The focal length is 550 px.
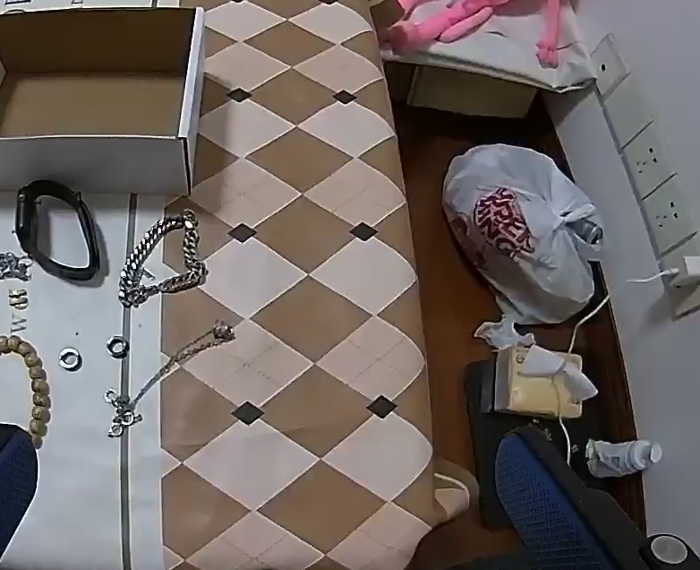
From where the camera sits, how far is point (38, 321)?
319 millimetres

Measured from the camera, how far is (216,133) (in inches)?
15.53

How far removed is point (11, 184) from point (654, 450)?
2.704 ft

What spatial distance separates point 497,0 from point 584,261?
471 mm

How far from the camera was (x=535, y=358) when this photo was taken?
0.771m

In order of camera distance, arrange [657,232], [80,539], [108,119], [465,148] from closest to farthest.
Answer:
[80,539], [108,119], [657,232], [465,148]

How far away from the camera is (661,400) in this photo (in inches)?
29.03

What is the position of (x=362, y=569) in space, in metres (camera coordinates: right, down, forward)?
(0.013, 0.178, 0.315)

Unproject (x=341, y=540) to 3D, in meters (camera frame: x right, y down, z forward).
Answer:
(-0.001, 0.157, 0.315)

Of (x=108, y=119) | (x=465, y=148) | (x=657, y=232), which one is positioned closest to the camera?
(x=108, y=119)

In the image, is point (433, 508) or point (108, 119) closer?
point (433, 508)

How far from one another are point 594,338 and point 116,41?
2.718 ft

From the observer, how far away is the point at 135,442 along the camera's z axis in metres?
0.309

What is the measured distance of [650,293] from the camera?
0.759 metres

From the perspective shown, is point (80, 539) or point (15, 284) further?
point (15, 284)

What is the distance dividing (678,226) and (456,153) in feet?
1.433

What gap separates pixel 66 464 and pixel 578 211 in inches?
29.06

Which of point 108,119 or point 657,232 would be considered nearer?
point 108,119

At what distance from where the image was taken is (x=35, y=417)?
294 millimetres

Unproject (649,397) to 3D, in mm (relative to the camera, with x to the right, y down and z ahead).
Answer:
(474, 174, 762)

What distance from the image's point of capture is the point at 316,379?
347 mm

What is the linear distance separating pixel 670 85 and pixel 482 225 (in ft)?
1.171

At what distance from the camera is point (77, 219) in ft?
1.143
